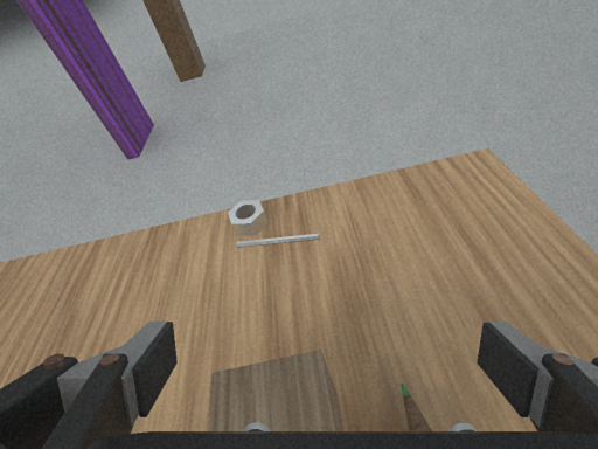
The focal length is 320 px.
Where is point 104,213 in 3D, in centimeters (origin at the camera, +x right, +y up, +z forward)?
(-104.4, 6.0, 170.1)

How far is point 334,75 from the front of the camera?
2.356 m

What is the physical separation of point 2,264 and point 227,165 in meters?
1.555

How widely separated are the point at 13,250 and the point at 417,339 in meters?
2.125

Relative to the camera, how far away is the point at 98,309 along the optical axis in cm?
22.1

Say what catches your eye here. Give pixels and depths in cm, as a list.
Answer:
- nut [250,223]: 23.1 cm

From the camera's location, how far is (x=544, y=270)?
174 mm

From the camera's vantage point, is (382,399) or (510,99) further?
(510,99)

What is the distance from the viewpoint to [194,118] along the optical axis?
2.332m

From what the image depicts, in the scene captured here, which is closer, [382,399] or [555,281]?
[382,399]

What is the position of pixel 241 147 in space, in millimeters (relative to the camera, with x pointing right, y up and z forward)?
(-345, 456, 1890)

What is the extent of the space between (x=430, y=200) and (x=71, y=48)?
2.108m

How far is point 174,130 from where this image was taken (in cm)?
226.0

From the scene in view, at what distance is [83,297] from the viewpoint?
0.761 ft

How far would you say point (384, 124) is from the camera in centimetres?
174.3

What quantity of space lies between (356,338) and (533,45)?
267.4 centimetres

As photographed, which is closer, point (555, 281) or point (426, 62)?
point (555, 281)

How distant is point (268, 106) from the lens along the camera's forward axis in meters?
2.211
